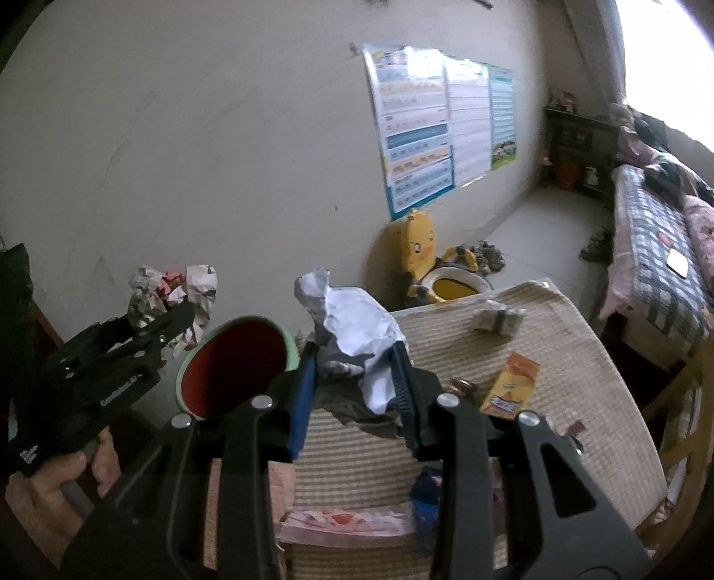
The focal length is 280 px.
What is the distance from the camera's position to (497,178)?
129.8 centimetres

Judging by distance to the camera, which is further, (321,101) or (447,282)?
(447,282)

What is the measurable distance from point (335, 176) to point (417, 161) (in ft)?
1.11

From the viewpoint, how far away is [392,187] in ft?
2.75

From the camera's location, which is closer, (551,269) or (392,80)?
(392,80)

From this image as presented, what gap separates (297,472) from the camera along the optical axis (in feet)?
0.95

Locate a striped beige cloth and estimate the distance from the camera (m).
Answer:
(558, 366), 0.333 m

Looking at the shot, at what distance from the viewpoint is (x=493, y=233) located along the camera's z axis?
143.8cm

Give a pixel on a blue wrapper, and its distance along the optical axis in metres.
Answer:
(426, 495), 0.219 metres

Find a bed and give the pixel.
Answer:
(661, 250)

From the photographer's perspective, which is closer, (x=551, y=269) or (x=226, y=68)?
(x=226, y=68)

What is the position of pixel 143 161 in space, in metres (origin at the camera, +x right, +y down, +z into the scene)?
(-0.419, -0.235, 0.382)

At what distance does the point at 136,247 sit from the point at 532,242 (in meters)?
1.71

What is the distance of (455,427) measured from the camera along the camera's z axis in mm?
61

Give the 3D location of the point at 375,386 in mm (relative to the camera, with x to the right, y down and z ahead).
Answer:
(8, 46, 112)

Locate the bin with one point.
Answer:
[237,362]

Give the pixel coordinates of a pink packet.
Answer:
[348,522]

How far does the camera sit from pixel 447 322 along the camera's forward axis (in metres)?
0.46

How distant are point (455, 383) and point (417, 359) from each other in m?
0.08

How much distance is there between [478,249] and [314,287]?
124.9 centimetres

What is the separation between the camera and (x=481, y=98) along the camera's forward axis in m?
0.96

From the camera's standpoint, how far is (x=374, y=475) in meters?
0.28

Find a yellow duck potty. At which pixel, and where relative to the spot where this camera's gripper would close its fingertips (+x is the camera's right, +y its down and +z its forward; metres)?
[429, 263], offset (0.267, -0.097, 0.858)
